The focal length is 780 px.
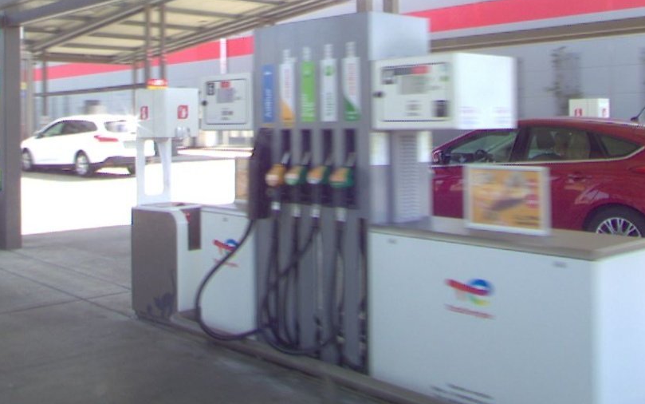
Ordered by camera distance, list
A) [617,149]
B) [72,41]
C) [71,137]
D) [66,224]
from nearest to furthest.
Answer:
1. [617,149]
2. [66,224]
3. [71,137]
4. [72,41]

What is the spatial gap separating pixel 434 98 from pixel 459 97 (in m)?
0.14

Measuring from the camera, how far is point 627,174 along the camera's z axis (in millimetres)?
7930

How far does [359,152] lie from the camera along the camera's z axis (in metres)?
4.27

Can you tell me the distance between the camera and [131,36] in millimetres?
36952

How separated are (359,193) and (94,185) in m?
13.7

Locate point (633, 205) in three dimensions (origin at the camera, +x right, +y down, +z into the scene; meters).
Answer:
(2.88, 0.00, 7.88)

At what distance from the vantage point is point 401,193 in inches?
171

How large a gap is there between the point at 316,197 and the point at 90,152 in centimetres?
1511

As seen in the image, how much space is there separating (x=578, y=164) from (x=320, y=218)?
183 inches

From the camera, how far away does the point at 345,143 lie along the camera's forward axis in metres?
4.33

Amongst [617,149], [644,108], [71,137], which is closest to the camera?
[617,149]

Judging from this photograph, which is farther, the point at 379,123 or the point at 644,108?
the point at 644,108

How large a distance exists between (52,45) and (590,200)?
32905mm

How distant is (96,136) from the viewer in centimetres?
1856

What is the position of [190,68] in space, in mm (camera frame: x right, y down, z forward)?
(-8297, -8045, 48132)

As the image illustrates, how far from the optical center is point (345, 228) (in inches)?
188

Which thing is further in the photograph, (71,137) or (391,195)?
(71,137)

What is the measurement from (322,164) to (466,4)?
31845 mm

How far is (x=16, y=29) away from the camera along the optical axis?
840 cm

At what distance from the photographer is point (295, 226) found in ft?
15.5

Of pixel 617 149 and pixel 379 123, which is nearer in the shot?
pixel 379 123

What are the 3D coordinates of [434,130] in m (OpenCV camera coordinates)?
(0.55, -0.35, 3.99)
